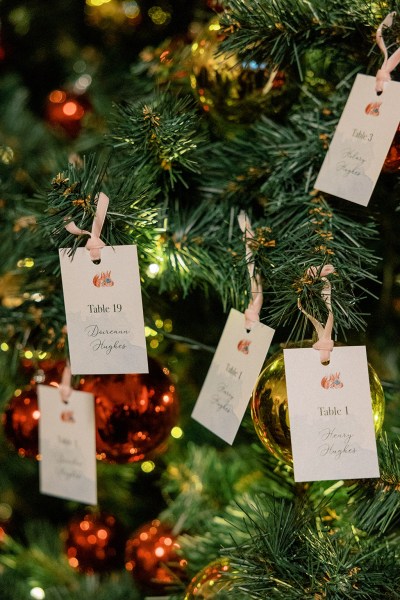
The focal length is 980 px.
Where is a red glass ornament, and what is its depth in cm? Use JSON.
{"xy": [132, 413], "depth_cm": 68.5}
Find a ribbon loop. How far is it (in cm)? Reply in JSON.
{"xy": [253, 277], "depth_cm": 64.6}
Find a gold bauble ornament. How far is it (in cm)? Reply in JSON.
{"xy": [278, 405], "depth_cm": 60.7}
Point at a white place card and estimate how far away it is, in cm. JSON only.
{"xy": [232, 376], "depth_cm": 65.4}
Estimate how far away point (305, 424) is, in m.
0.598
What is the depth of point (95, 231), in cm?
62.3
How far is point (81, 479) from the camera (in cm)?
72.6
